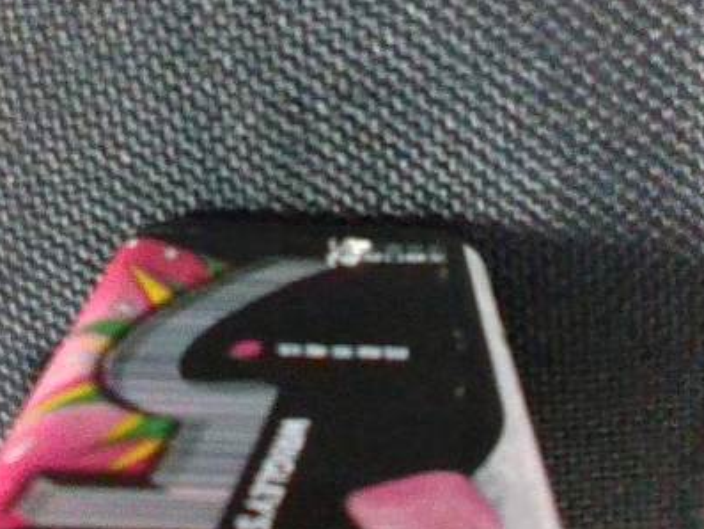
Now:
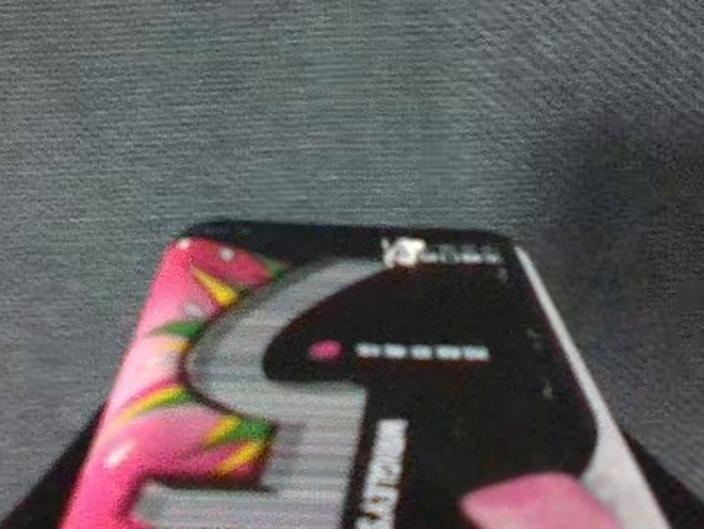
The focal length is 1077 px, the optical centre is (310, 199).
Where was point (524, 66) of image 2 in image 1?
hidden
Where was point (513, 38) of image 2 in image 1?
hidden
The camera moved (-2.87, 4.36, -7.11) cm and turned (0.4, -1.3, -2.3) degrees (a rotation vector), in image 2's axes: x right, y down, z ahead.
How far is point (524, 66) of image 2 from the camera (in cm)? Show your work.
Match in image 1: hidden, so can't triangulate
Estimated depth ≈ 20.3 cm
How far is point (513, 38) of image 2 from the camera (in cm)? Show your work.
Match in image 1: hidden, so can't triangulate
Estimated depth ≈ 20.2 cm
